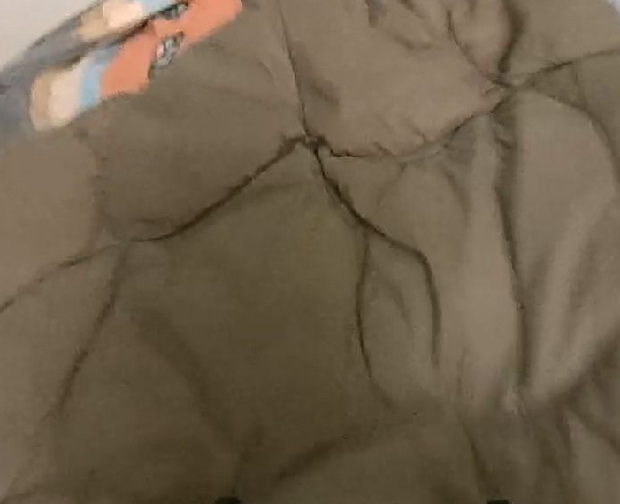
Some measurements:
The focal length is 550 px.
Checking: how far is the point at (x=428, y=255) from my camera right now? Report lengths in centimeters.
14.4 cm.

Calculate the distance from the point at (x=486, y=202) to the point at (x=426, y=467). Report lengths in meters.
0.075 m.

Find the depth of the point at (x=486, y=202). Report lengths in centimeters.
14.9 cm.

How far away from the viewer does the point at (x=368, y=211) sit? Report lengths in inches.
6.2 in.

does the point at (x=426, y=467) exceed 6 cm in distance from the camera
Yes.

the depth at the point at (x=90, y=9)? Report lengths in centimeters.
62.6 cm.

